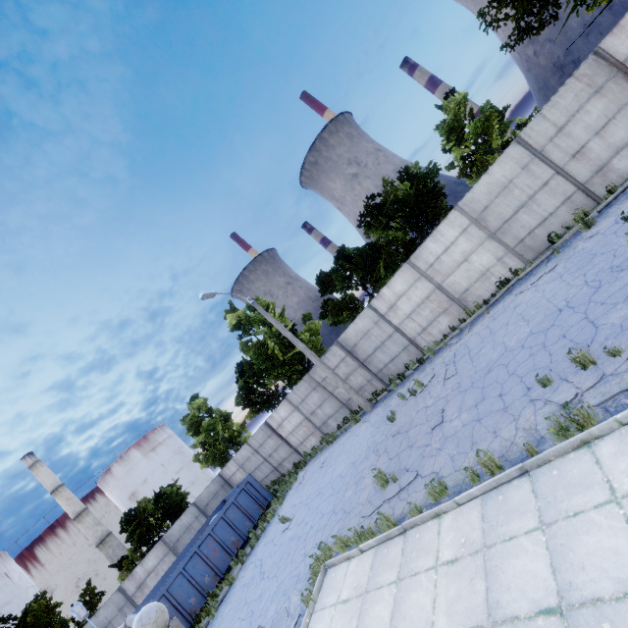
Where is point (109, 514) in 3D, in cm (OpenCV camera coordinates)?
(-4691, 4601, 7200)

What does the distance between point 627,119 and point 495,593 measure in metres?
14.0

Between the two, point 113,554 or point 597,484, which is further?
point 113,554

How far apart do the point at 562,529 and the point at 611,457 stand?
1.17m

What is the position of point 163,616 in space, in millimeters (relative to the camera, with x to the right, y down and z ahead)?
(-1483, 2981, 3092)

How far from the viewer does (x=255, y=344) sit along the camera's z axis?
866 inches

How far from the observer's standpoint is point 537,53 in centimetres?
6669

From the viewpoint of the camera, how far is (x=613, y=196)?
33.8 ft

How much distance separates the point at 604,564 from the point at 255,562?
14.3 metres

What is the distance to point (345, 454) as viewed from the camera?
47.0 ft

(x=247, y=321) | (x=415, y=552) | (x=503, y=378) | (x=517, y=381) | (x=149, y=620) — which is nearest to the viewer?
(x=149, y=620)

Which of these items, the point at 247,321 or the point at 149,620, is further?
the point at 247,321

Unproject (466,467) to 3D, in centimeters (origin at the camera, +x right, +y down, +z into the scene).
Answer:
(294, 296, 605)

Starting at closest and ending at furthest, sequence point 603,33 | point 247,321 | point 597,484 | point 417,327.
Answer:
point 597,484 < point 417,327 < point 247,321 < point 603,33

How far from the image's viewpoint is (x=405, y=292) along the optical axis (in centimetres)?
1494

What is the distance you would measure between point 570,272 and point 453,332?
5.46 metres

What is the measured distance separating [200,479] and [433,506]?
5675 centimetres

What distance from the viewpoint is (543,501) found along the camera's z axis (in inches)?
180

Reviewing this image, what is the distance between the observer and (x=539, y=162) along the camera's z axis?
11.3 meters

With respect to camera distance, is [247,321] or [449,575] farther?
[247,321]

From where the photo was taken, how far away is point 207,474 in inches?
2167

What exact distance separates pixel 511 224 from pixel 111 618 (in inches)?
1120

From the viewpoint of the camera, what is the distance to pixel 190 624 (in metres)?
13.9
